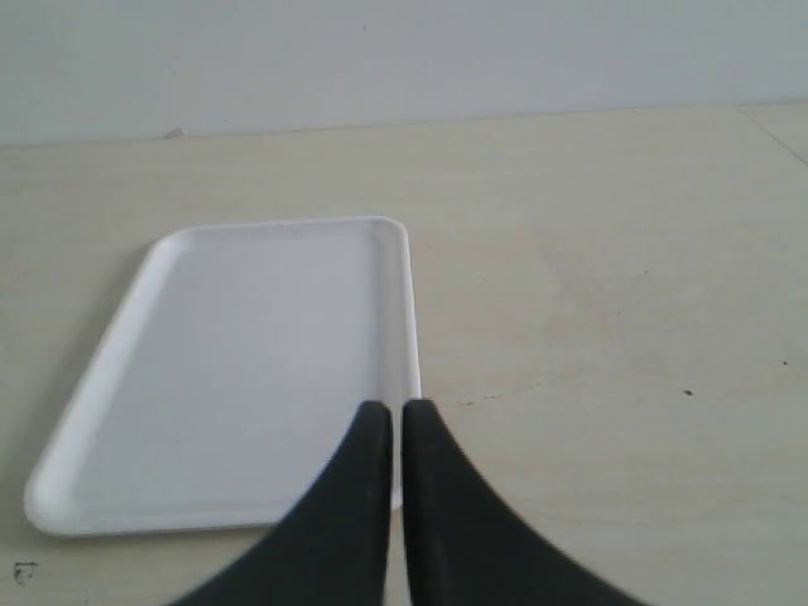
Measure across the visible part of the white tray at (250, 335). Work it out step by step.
True size ~ 19.9 cm
Edge pixels: (79, 385), (416, 364)
Size in pixels = sqrt((416 - 79)**2 + (385 - 364)**2) = 338 px
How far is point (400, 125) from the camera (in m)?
0.683
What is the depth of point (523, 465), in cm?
31.4
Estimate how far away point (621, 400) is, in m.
0.346
